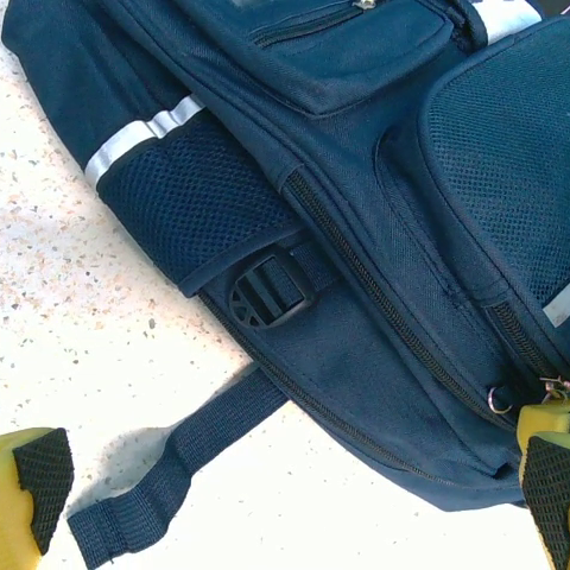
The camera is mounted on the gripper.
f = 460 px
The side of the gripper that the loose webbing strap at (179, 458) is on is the left.
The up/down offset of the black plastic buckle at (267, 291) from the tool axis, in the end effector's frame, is 3.3 centimetres down.
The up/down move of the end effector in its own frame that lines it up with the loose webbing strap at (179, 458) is 10.5 centimetres down.
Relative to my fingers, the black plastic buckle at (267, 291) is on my left.
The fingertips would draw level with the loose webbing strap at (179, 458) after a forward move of 9.3 centimetres.
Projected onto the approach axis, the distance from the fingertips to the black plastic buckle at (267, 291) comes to 13.2 centimetres.
